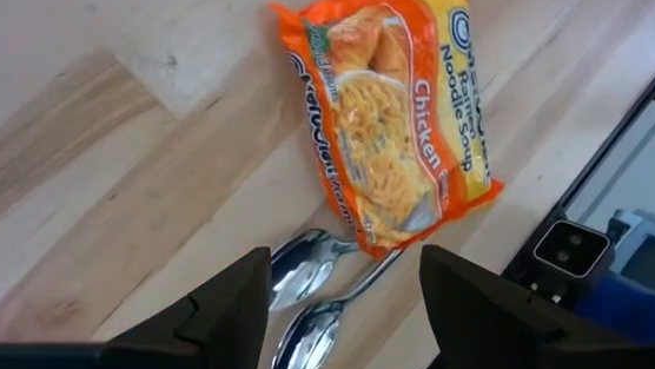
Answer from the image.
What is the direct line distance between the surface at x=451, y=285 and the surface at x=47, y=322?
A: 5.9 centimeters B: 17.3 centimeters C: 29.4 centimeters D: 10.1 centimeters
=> B: 17.3 centimeters
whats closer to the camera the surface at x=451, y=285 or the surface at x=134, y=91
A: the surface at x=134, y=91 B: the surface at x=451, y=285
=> B: the surface at x=451, y=285
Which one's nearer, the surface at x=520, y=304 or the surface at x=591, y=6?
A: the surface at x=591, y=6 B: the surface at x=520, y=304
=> B: the surface at x=520, y=304
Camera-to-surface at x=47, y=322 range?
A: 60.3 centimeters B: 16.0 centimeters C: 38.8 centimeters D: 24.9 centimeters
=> B: 16.0 centimeters
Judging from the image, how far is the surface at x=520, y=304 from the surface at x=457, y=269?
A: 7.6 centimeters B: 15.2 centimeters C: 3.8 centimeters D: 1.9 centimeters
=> D: 1.9 centimeters
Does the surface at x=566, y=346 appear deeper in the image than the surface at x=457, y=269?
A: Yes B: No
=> B: No
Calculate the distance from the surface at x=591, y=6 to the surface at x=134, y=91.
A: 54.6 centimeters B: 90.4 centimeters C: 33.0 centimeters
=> C: 33.0 centimeters
